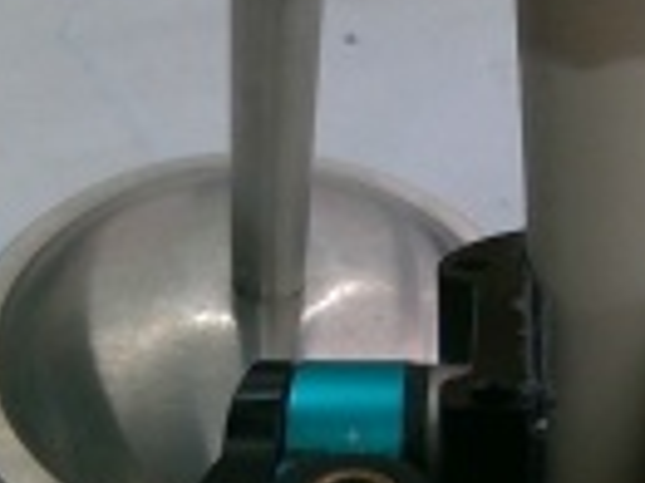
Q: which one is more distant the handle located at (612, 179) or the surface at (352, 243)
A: the surface at (352, 243)
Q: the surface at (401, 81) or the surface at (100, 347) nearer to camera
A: the surface at (100, 347)
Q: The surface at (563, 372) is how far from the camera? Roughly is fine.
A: about 9cm
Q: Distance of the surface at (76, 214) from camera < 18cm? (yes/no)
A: no
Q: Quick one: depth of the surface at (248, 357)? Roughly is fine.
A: about 27cm
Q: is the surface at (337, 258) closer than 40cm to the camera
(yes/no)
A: yes
